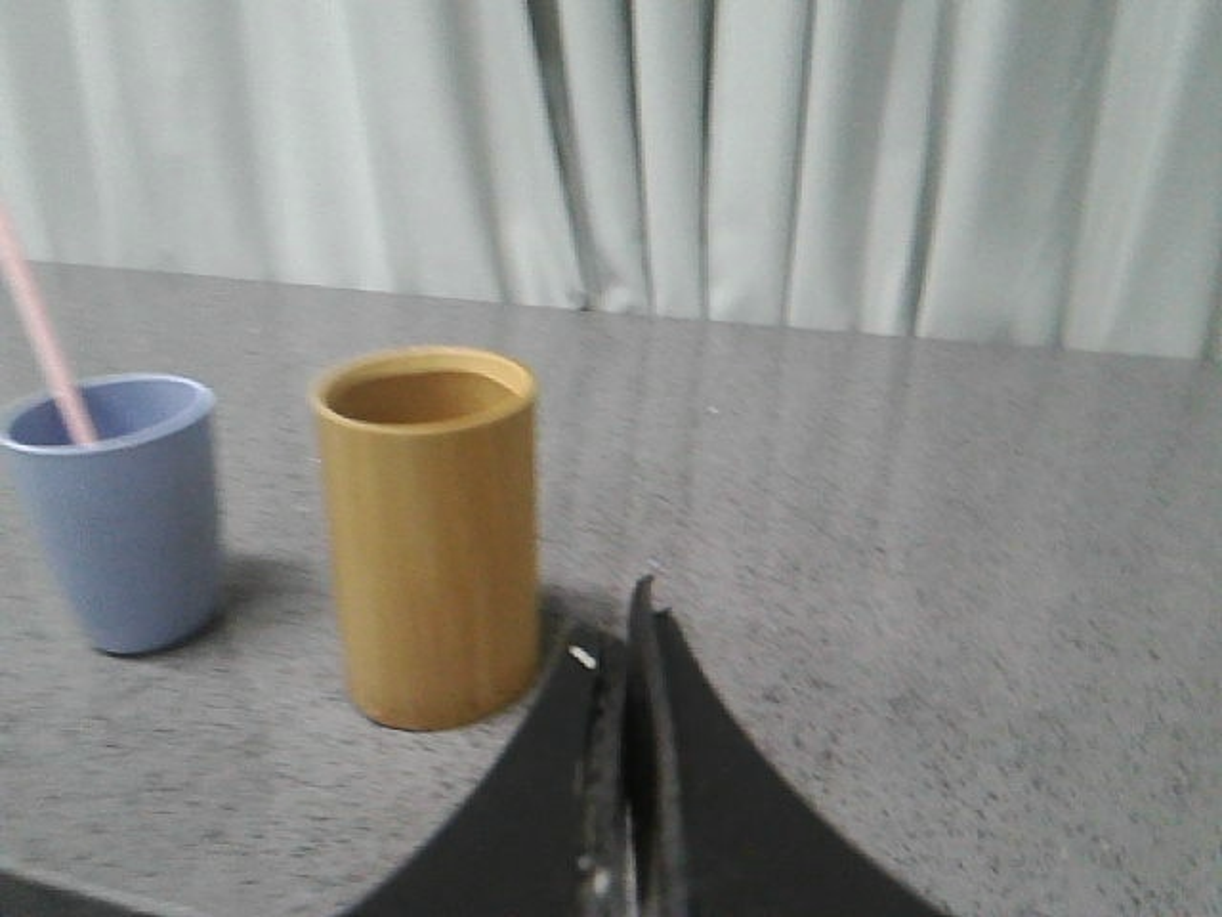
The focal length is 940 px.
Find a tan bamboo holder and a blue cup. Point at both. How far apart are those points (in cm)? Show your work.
Tan bamboo holder: pixel (426, 428), depth ≈ 31.3 cm
Blue cup: pixel (121, 507), depth ≈ 36.8 cm
Difference across the image ≈ 13.2 cm
Depth difference = 36.8 - 31.3 = 5.5 cm
Total distance = √(difference across the image² + depth difference²) = √(13.2² + 5.5²) = 14.3 cm
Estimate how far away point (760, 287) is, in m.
0.812
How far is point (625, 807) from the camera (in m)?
0.097
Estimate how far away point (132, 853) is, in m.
0.313
